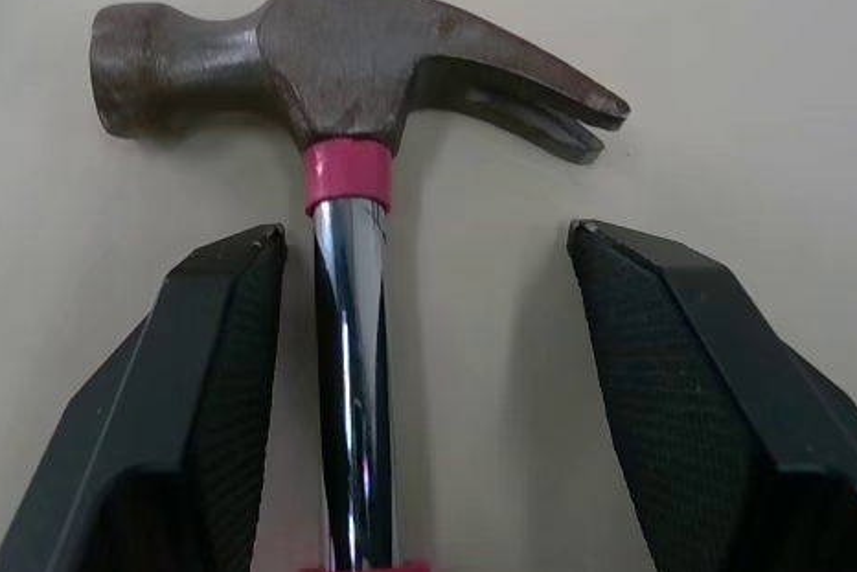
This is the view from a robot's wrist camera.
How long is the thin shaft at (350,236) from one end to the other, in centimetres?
4.3 centimetres
